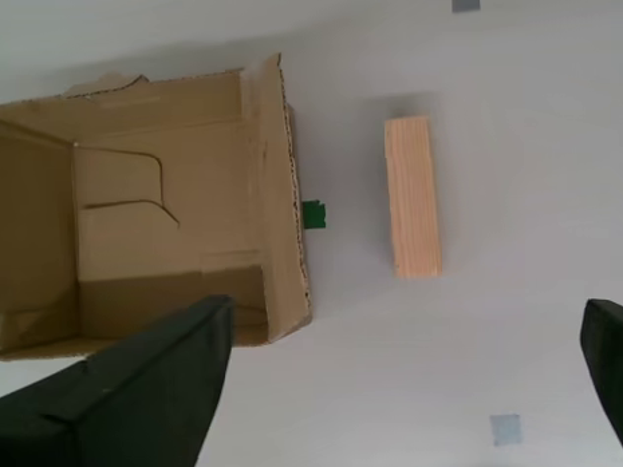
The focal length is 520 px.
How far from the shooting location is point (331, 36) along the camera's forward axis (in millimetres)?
476

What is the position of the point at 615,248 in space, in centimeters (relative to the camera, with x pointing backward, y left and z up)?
(-40.2, -24.9, -1.2)

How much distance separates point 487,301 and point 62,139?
424 millimetres

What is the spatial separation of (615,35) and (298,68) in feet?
0.909

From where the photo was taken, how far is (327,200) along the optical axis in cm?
47.3

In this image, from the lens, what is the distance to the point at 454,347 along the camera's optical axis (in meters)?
0.435

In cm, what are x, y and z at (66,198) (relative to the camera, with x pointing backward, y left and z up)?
(-52.4, 23.4, 3.4)

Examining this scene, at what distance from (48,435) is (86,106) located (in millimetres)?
436

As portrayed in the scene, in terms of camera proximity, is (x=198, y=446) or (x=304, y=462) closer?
(x=198, y=446)

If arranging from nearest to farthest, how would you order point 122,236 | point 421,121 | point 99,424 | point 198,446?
1. point 99,424
2. point 198,446
3. point 421,121
4. point 122,236

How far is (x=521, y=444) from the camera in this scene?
41.6 centimetres

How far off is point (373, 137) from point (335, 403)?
23.9cm

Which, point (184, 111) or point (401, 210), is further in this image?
point (184, 111)

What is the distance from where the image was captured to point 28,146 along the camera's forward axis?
48.3cm

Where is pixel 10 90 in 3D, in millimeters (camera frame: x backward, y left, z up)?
(-567, 310, 149)

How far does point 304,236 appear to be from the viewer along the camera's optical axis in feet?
1.565

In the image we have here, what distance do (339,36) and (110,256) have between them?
0.981ft

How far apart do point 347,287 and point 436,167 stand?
0.131m

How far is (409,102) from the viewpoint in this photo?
1.491ft

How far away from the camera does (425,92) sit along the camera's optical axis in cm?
45.1

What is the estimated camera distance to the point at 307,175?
478 mm

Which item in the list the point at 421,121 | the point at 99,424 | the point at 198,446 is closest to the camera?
the point at 99,424

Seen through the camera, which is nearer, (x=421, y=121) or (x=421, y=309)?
(x=421, y=121)
